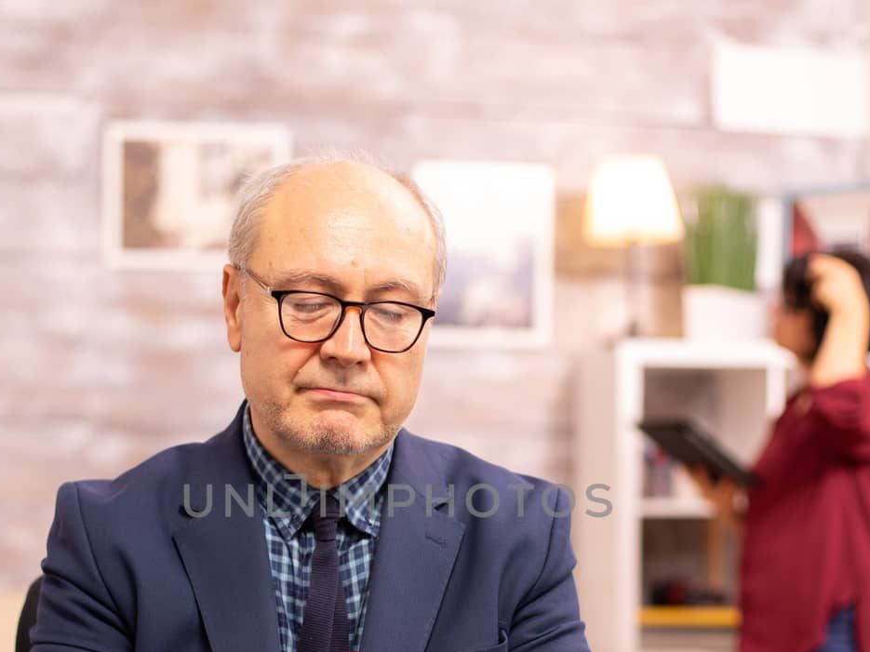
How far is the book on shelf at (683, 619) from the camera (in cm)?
367.6
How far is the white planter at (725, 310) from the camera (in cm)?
385.0
